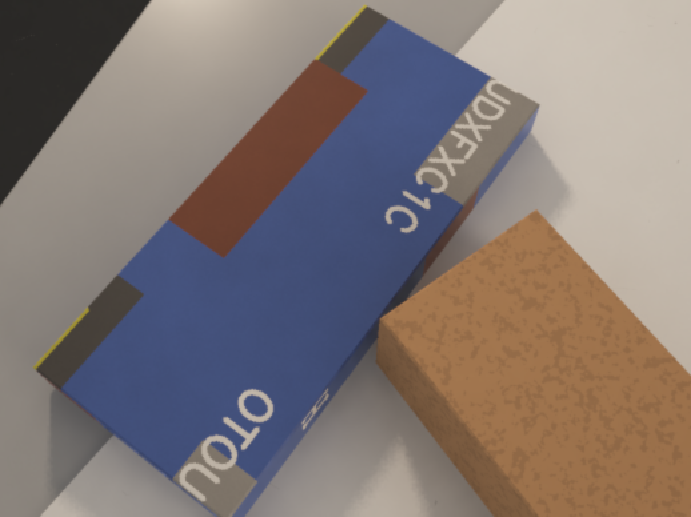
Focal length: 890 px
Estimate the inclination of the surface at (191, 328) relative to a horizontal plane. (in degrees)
About 0°.
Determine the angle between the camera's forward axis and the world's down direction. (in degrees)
About 24°.
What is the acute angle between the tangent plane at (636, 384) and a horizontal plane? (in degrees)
About 0°.
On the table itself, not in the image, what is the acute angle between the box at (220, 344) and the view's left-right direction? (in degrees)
About 54°.
